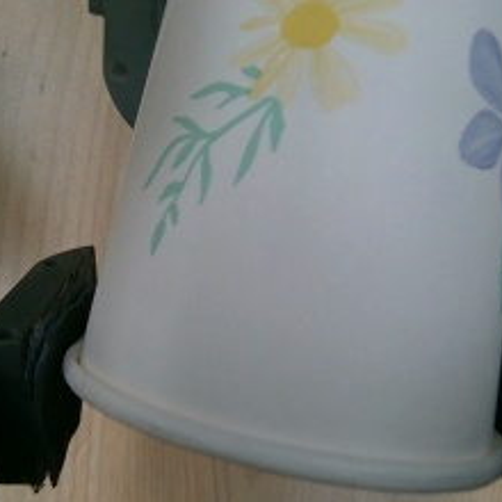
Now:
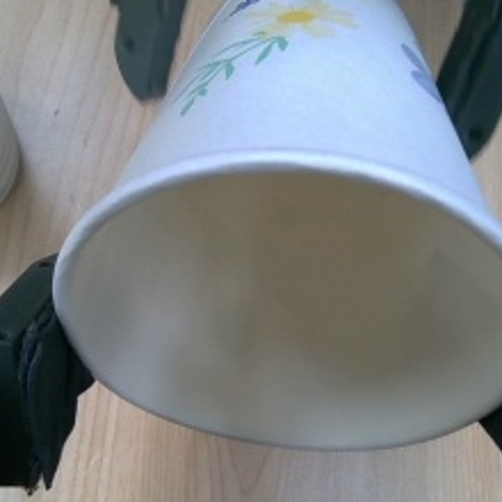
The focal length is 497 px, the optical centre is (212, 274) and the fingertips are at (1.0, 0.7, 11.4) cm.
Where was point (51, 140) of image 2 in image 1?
[0, 87]
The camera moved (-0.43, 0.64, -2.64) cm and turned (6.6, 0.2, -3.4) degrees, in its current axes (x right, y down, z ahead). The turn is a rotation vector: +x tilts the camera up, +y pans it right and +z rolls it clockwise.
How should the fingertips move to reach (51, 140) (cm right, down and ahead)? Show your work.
In image 1: (0, 87)
Lens distortion: small
With the camera's turn undone = (0, 87) rotated by (-6.6, -0.2, 3.4) degrees = (15, 138)
Shift in x = 15 - 51 = -36 px
Pixels from centre = 15 - 212 = -197 px
Depth = (focal length · move right - pixels from centre · move ahead) / shift = (497 · (-0.43) - (-197) · (-2.64)) / (-36) = (-213.71 - 520.08) / (-36) = -733.79 / (-36) = 20.4 cm
Right of the camera = (x - centre x) · depth / focal length = (51 - 212) · 20.4 / 497 = -6.6 cm
Down from the camera = (y - centre y) · depth / focal length = (140 - 274) · 20.4 / 497 = -5.5 cm
From the fingertips = (right, down, depth) - fingertips = (-6.6, -5.5, 20.4) - (1.0, 0.7, 11.4) = (-7.6, -6.2, 9.0) cm
Between the fingers? no
